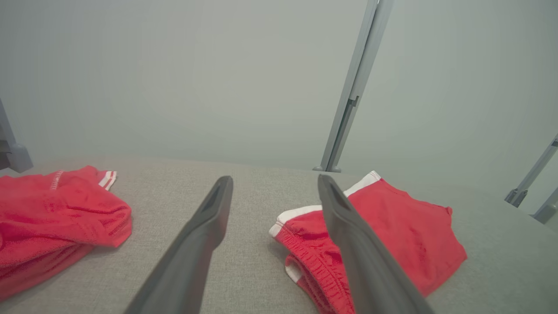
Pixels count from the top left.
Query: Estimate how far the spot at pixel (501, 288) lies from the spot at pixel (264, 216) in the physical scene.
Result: 31.1 cm
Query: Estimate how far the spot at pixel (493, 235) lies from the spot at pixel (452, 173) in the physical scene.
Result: 64.2 cm
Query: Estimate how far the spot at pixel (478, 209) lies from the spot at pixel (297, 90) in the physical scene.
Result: 52.4 cm
